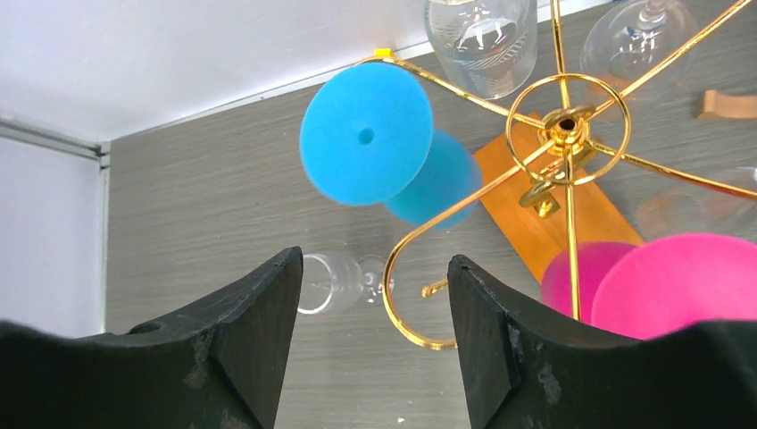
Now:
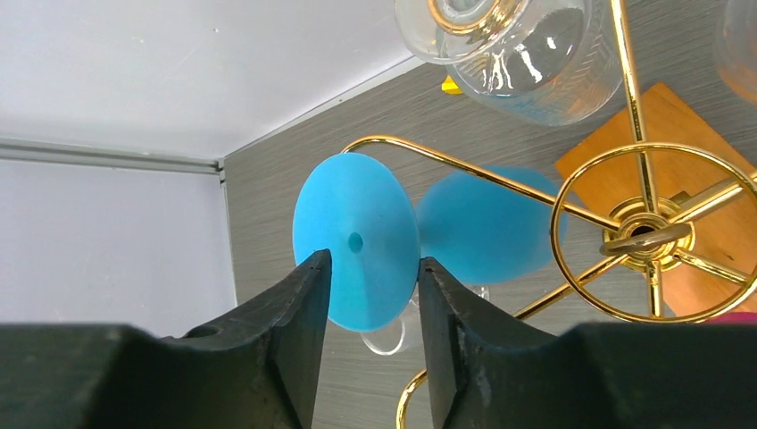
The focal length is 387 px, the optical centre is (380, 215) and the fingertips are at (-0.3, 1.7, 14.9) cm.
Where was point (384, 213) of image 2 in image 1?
[401, 109]
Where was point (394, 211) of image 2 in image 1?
[405, 106]
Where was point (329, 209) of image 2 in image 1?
[344, 110]
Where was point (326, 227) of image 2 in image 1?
[338, 125]
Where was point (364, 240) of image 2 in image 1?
[376, 133]
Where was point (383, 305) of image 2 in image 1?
[388, 178]
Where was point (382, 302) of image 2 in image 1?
[388, 176]
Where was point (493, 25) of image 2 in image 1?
out of view
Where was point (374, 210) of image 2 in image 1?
[391, 107]
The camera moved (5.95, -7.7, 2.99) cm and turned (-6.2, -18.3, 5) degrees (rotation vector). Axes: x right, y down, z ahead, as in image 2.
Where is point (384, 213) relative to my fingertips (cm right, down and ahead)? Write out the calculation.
In image 1: (401, 109)
Lens distortion: small
Corrected for the turn = (401, 109) rotated by (6.2, 18.3, -5) degrees = (522, 45)
Disparity in y = 45 - 213 = -168 px
Pixels from centre = 45 - 215 = -170 px
Depth = (focal length * move down - pixels from centre * move ahead) / disparity = (387 * (-7.7) - (-170) * 2.99) / (-168) = (-2979.9 - (-508.3)) / (-168) = -2471.6 / (-168) = 14.7 cm
Right of the camera = (x - centre x) * depth / focal length = (384 - 380) * 14.7 / 387 = 0.2 cm
Down from the camera = (y - centre y) * depth / focal length = (213 - 215) * 14.7 / 387 = -0.1 cm
From the fingertips = (right, down, depth) - fingertips = (0.2, -0.1, 14.7) - (-0.3, 1.7, 14.9) = (0.5, -1.8, -0.2) cm
If I closed now, would that point be between the fingertips? maybe
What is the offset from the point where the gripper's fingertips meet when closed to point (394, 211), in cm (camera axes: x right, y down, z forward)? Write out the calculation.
In image 1: (405, 106)
Lens distortion: small
Corrected for the turn = (405, 106) rotated by (6.2, 18.3, -5) degrees = (527, 41)
Disparity in y = 41 - 211 = -170 px
Pixels from centre = 41 - 215 = -174 px
Depth = (focal length * move down - pixels from centre * move ahead) / disparity = (387 * (-7.7) - (-174) * 2.99) / (-170) = (-2979.9 - (-520.26)) / (-170) = -2459.64 / (-170) = 14.5 cm
Right of the camera = (x - centre x) * depth / focal length = (394 - 380) * 14.5 / 387 = 0.5 cm
Down from the camera = (y - centre y) * depth / focal length = (211 - 215) * 14.5 / 387 = -0.1 cm
From the fingertips = (right, down, depth) - fingertips = (0.5, -0.1, 14.5) - (-0.3, 1.7, 14.9) = (0.8, -1.8, -0.4) cm
If I closed now, would that point be between the fingertips? maybe
